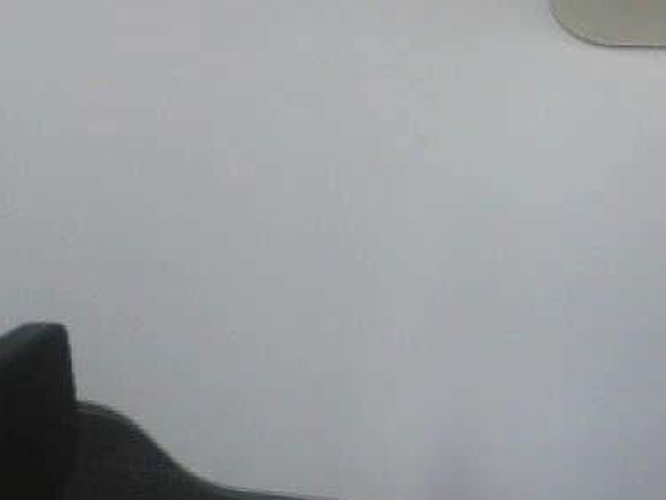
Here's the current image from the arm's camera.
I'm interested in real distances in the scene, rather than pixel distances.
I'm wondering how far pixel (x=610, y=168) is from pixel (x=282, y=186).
15.6 centimetres
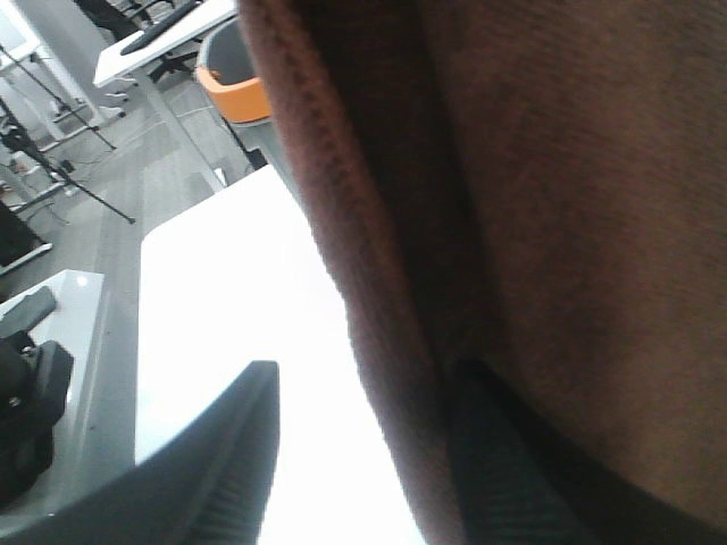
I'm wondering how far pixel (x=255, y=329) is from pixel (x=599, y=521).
28.2 centimetres
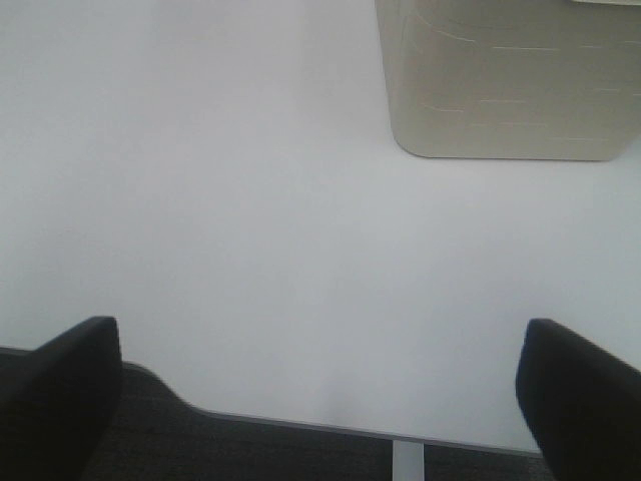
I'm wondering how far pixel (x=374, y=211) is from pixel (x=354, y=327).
10.7 centimetres
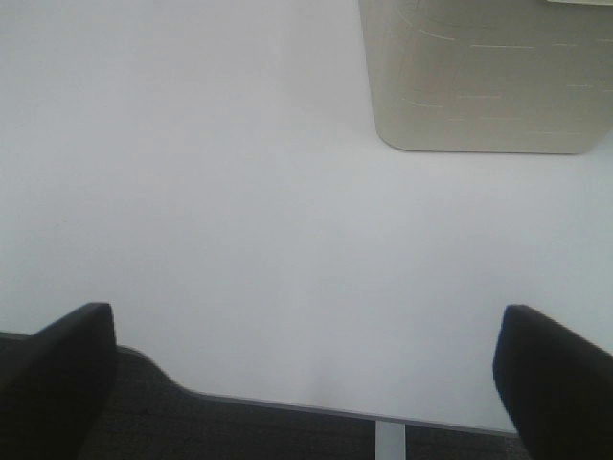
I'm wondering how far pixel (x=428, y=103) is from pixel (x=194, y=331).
25.8 centimetres
